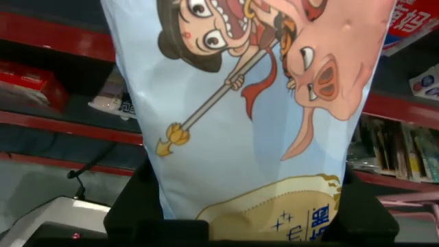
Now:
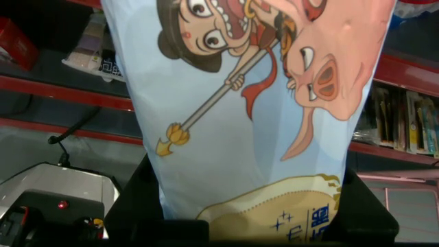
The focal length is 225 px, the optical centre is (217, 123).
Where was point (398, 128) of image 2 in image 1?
[398, 157]
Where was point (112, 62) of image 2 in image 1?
[130, 103]
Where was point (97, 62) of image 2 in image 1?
[117, 103]
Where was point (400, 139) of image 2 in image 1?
[401, 168]
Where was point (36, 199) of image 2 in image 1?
[52, 232]
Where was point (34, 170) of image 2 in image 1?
[53, 203]
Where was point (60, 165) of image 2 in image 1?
[75, 198]
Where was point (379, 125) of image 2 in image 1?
[378, 154]
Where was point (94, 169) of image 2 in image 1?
[106, 202]
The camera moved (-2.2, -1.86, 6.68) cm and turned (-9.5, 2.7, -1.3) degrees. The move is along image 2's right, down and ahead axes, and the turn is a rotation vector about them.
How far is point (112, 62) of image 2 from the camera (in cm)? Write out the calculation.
In image 1: (130, 103)
Lens distortion: small
Corrected for the turn = (130, 103) rotated by (9.5, -2.7, 1.3) degrees = (116, 61)
Disparity in x = 116 − 112 = 4 px, too small to triangulate
Depth by eye ≈ 57.4 cm
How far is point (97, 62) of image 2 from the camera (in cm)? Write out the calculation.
In image 1: (117, 103)
Lens distortion: small
Corrected for the turn = (117, 103) rotated by (9.5, -2.7, 1.3) degrees = (102, 61)
Disparity in x = 102 − 97 = 5 px, too small to triangulate
Depth by eye ≈ 58.0 cm
